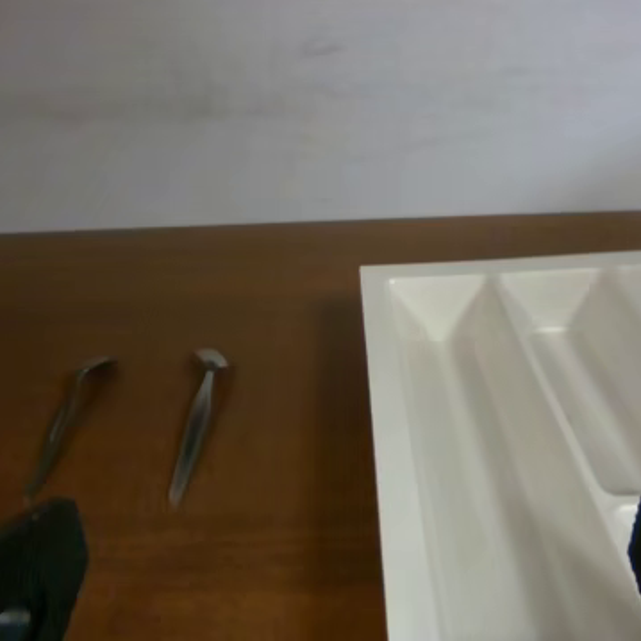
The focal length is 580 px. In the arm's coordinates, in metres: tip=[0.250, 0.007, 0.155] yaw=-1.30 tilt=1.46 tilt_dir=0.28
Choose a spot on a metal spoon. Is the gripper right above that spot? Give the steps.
Metal spoon: pixel (211, 357)
Spot straight below the gripper: below the picture
Error right in the picture ≈ -0.116 m
Error up in the picture ≈ 0.275 m
Picture right, in the arm's axes = (cos(yaw), sin(yaw)) = (cos(-1.30), sin(-1.30)) = (0.267, -0.964)
Picture up, in the arm's axes = (-sin(yaw), cos(yaw)) = (0.964, 0.267)
Move = error right · picture right + error up · picture up = -0.116 · (0.267, -0.964) + 0.275 · (0.964, 0.267) = (0.234, 0.185) m
Target = tip + move = (0.250, 0.007) + (0.234, 0.185) = (0.484, 0.192) m
Length of the move = √(0.234² + 0.185²) = 0.298 m
Lined up (within 0.02 m)? 0.298 ≥ 0.02, so no
